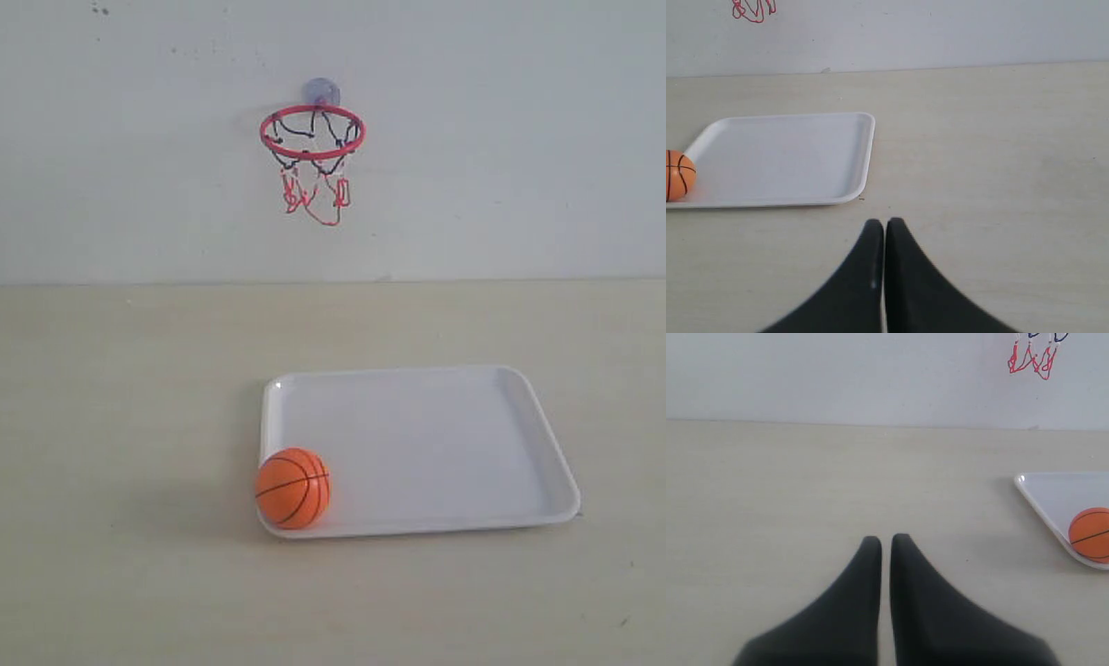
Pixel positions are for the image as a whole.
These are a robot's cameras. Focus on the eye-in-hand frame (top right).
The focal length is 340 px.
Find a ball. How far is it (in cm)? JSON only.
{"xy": [678, 174], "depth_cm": 38.9}
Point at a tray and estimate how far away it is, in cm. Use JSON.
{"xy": [783, 159], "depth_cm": 45.9}
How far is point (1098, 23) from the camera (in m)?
0.58
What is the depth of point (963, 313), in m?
0.07
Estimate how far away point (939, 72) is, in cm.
64.1
